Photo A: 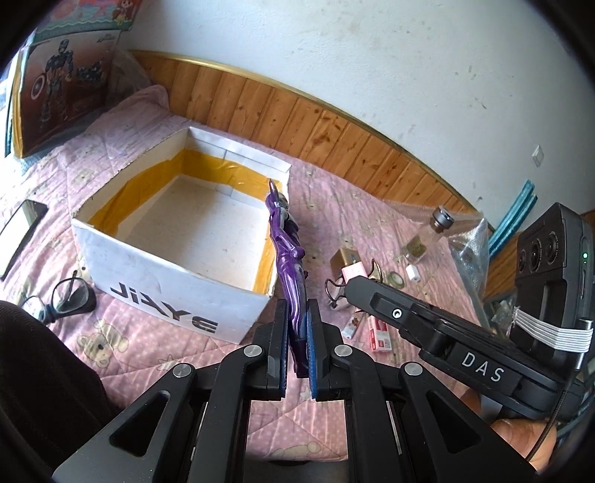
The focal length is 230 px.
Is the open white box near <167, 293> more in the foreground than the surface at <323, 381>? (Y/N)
N
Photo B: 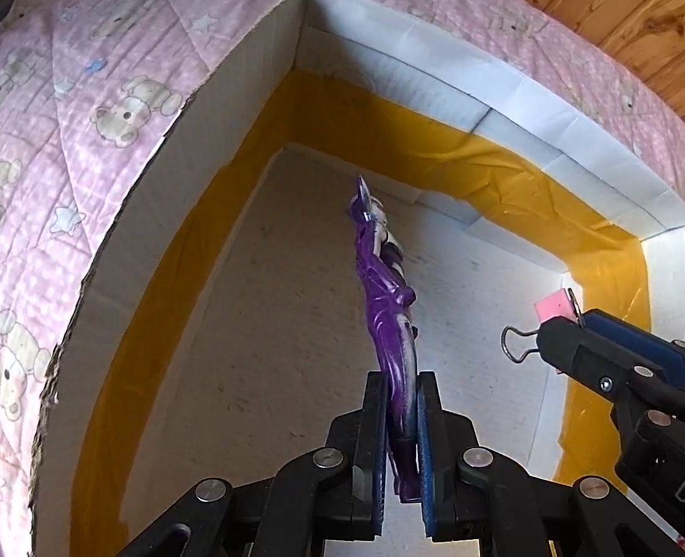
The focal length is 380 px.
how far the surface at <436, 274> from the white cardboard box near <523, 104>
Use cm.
11.9 centimetres
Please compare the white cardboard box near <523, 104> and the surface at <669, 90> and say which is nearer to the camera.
the white cardboard box near <523, 104>
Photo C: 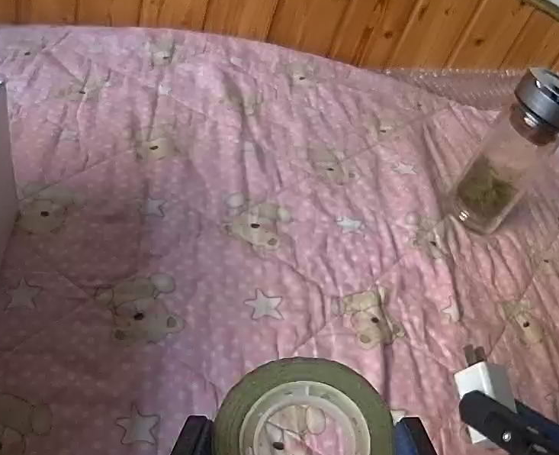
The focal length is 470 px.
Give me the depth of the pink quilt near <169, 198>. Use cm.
39.5 centimetres
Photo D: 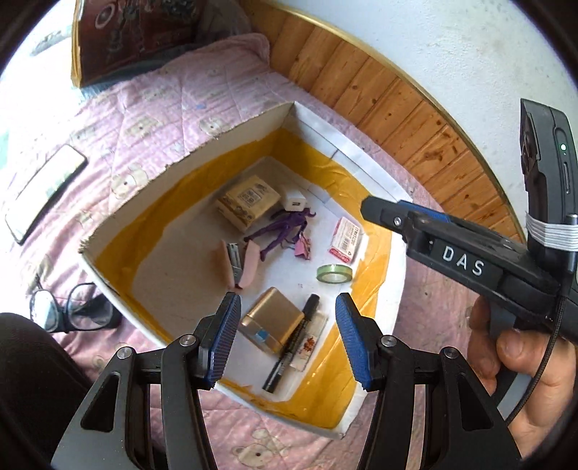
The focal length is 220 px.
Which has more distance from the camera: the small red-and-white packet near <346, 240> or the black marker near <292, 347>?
the small red-and-white packet
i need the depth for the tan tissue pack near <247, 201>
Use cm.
28.2 centimetres
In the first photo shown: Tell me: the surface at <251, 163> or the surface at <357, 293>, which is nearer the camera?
the surface at <357, 293>
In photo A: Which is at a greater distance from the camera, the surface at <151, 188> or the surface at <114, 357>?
the surface at <151, 188>
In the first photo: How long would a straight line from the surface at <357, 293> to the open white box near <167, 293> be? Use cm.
18.2 centimetres
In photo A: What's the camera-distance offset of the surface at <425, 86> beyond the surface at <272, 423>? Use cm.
32.8 centimetres
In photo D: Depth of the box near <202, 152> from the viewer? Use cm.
17.5 centimetres
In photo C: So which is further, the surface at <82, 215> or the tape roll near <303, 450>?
the surface at <82, 215>
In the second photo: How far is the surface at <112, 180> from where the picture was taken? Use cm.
20.4 centimetres
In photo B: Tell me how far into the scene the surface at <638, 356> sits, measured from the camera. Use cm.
9.4 centimetres
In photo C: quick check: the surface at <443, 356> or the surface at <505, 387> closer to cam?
the surface at <505, 387>
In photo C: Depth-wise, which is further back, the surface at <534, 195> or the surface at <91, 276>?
the surface at <534, 195>
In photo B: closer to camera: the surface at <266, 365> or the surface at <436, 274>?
the surface at <266, 365>
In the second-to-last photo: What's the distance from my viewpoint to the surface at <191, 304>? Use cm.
32.8 centimetres
